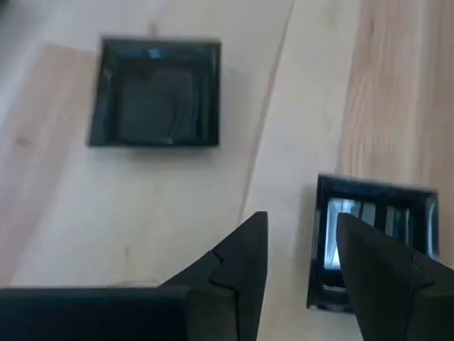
Q: If I'm looking through this camera, how far away is the small square plate at (397, 224)? Measure in cm. A rough figure will do. Digits only.
A: 16
Q: Tell me the sideways distance I'd have to cover to line up with the small square plate at (397, 224). Measure in cm. A rough figure will do. Digits only. Count right as positive.
A: 5
